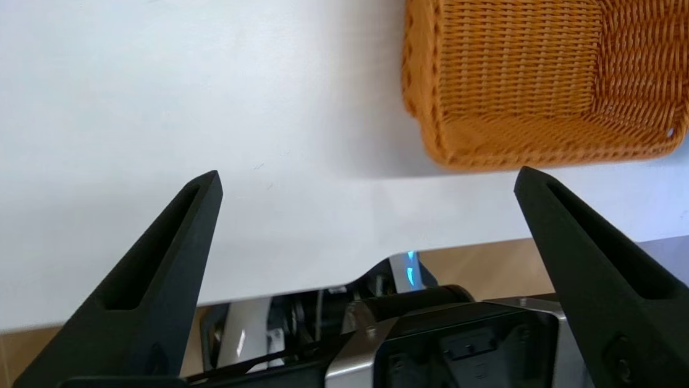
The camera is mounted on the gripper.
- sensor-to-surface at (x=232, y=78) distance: 0.31 m
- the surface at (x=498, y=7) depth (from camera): 0.37 m
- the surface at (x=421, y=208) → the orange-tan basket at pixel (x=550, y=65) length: 0.20 m
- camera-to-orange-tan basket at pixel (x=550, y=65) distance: 0.40 m
